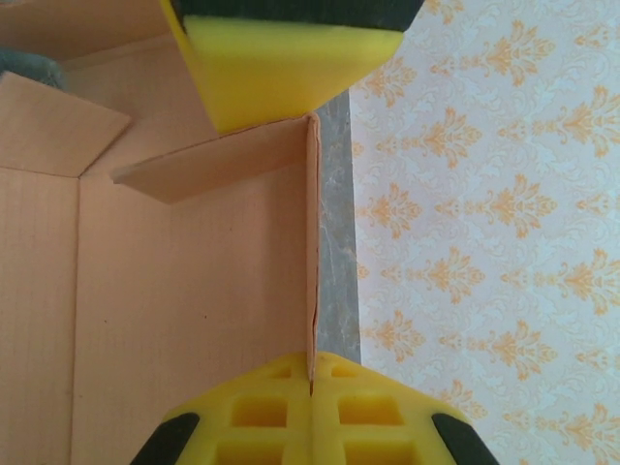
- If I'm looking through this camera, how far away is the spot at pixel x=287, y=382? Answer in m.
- I'd say 0.076 m.
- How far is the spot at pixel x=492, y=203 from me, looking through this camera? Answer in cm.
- I'd estimate 37.2 cm.
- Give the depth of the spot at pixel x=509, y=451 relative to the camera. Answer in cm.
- Somewhere near 38.3 cm.
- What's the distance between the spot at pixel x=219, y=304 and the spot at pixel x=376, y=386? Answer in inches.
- I get 2.4 in.
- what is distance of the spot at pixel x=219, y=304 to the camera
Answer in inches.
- It's 4.7 in away.
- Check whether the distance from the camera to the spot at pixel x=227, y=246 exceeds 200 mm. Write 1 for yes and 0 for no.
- 0
